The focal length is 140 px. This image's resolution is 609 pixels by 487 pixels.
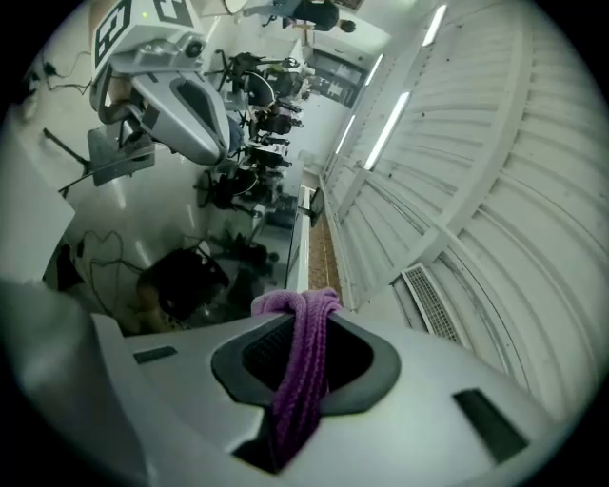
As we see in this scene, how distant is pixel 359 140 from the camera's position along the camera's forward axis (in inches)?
138.29

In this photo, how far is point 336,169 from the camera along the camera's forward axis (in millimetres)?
4400

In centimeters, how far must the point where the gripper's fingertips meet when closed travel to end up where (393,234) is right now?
173.6

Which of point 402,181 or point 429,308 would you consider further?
point 402,181

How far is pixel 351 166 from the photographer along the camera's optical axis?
354.5cm

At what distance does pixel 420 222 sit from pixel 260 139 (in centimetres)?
446.7

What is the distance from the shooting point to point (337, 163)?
14.022 ft

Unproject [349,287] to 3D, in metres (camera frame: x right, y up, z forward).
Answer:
(0.424, -0.511, 1.422)

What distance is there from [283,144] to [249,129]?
150.0 cm

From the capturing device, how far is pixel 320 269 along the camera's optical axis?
5.662 feet

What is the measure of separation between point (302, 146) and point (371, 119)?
9.967 feet

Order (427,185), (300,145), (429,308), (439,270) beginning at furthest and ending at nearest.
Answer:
(300,145), (427,185), (439,270), (429,308)

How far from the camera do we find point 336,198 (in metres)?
3.962

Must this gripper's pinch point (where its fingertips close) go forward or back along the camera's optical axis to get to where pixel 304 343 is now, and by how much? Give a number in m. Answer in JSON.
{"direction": "back", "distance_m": 0.024}

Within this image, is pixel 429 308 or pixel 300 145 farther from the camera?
pixel 300 145

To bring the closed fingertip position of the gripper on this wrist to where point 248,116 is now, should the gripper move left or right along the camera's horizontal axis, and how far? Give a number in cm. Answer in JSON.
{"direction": "left", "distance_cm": 124.6}

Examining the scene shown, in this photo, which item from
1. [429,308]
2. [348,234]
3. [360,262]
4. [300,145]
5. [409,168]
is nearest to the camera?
[429,308]

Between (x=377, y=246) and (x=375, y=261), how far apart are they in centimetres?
19.0

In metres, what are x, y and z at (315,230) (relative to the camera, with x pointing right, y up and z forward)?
(0.107, 0.135, 2.358)

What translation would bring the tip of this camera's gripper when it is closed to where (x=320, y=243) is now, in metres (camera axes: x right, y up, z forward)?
(0.176, -0.011, 2.043)

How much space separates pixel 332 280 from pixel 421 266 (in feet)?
3.273

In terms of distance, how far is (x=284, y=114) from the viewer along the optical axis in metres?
2.655

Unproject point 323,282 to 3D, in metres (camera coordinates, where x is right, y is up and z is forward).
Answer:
(0.159, -0.501, 1.581)

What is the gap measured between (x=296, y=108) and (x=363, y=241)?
386.9 centimetres

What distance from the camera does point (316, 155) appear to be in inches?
215.56

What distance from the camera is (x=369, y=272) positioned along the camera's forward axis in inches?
67.58
